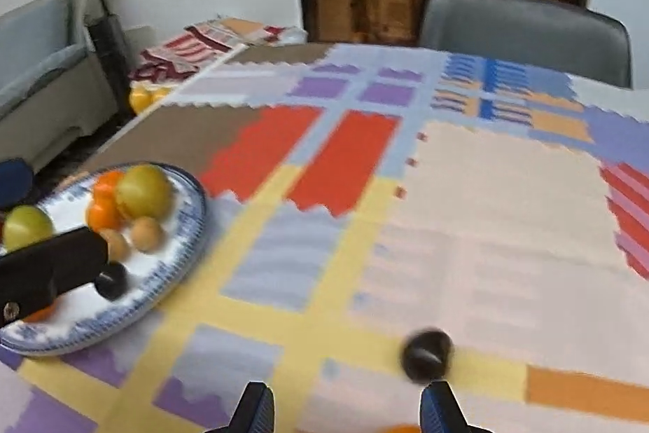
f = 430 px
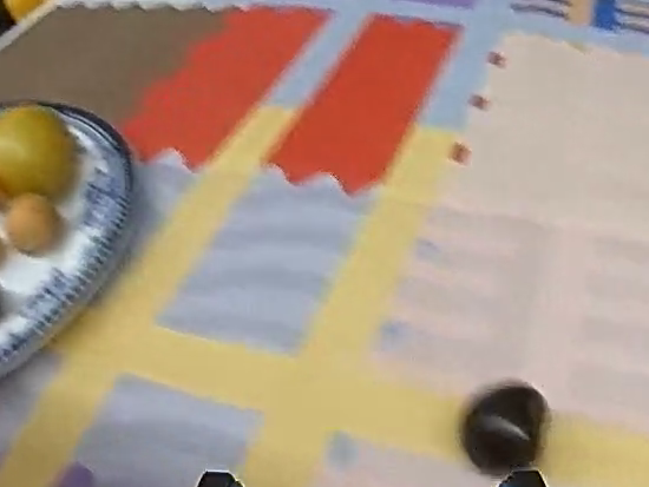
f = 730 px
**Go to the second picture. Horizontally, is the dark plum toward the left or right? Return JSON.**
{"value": "right"}

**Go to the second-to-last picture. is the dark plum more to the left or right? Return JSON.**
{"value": "right"}

